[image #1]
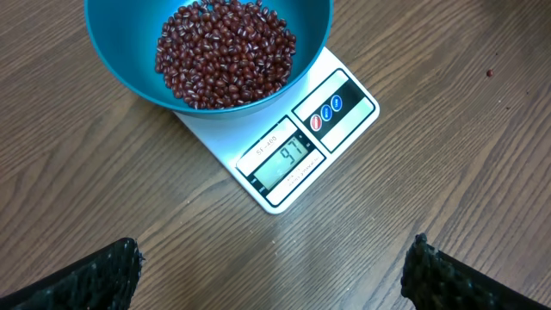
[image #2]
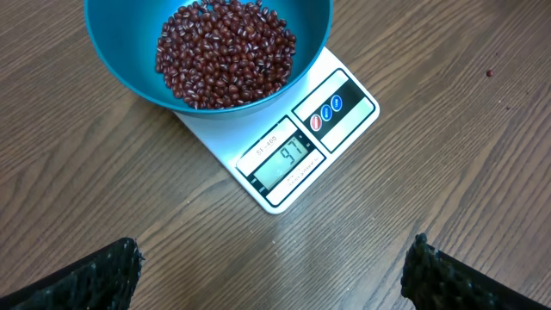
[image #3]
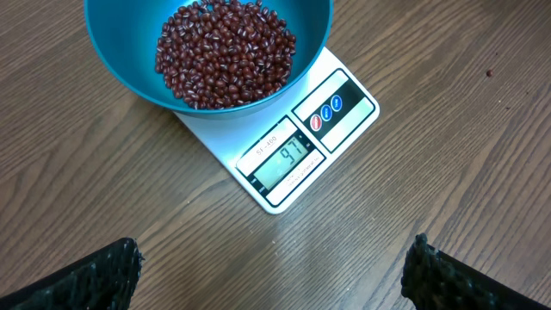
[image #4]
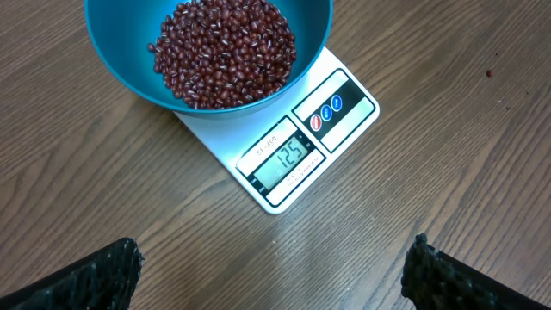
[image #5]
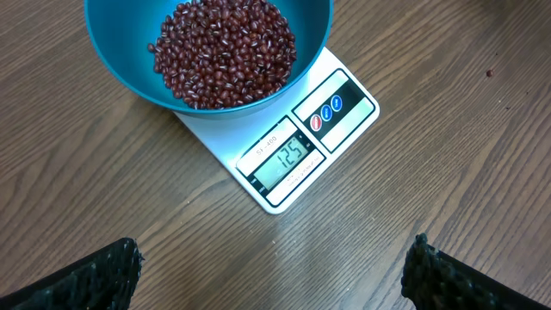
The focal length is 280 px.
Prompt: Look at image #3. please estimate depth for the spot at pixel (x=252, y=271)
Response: 9.9 inches.

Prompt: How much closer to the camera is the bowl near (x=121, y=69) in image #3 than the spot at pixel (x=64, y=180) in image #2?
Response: 2.7 inches.

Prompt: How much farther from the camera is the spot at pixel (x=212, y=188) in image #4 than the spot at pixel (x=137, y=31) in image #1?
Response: 1.5 inches.

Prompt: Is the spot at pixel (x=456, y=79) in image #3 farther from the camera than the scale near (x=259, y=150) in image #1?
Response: Yep.

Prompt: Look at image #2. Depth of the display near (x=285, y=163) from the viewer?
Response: 10.1 inches.

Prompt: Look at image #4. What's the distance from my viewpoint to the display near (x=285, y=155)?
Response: 10.2 inches.

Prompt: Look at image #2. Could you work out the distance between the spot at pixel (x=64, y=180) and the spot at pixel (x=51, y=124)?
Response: 2.3 inches.

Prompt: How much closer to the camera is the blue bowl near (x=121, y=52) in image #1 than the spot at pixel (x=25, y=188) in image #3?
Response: 2.0 inches.

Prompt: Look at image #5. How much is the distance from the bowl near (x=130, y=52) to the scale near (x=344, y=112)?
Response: 7.6 inches.

